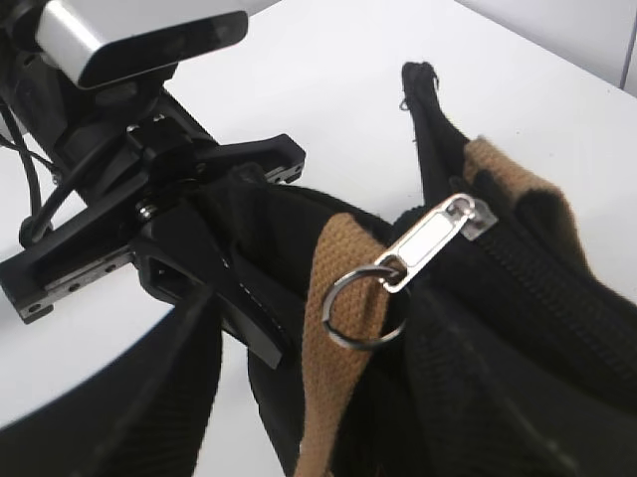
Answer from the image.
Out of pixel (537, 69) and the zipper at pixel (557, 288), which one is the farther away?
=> pixel (537, 69)
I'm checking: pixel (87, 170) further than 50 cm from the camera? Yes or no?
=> No
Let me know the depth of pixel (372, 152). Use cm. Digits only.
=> 43.4
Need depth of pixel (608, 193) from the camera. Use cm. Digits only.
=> 33.3
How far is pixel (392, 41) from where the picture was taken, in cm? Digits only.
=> 52.9
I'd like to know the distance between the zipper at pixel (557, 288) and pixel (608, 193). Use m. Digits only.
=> 0.273
